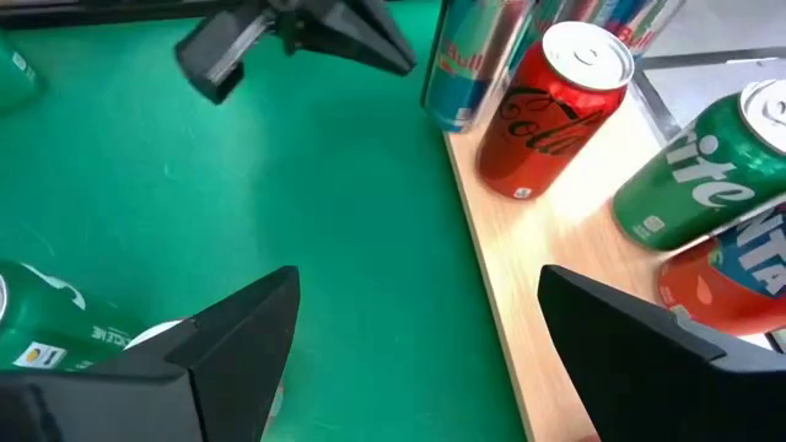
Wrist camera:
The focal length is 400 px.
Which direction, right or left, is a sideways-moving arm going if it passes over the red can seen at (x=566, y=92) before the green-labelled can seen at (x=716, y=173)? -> right
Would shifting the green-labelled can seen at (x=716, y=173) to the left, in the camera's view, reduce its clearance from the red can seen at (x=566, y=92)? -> yes
